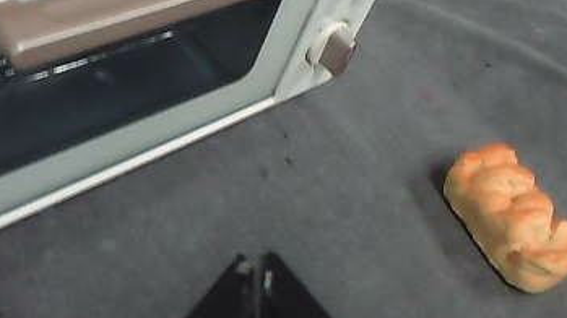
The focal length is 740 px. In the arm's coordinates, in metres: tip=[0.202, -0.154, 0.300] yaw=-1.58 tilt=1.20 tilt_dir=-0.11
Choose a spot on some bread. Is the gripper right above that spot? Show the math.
Bread: at (515, 214)
Where the gripper would land: below the image
Error right in the image ≈ 0.233 m
Error up in the image ≈ 0.237 m
Image right, in the arm's axes = (cos(yaw), sin(yaw)) = (cos(-1.58), sin(-1.58)) = (-0.009, -1.000)
Image up, in the arm's axes = (-sin(yaw), cos(yaw)) = (1.000, -0.009)
Move = error right × image right + error up × image up = 0.233 × (-0.009, -1.000) + 0.237 × (1.000, -0.009) = (0.235, -0.235) m
Goal = tip + move = (0.202, -0.154) + (0.235, -0.235) = (0.437, -0.389) m
Length of the move = √(0.235² + (-0.235)²) = 0.332 m
Lined up (within 0.02 m)? 0.332 ≥ 0.02, so no
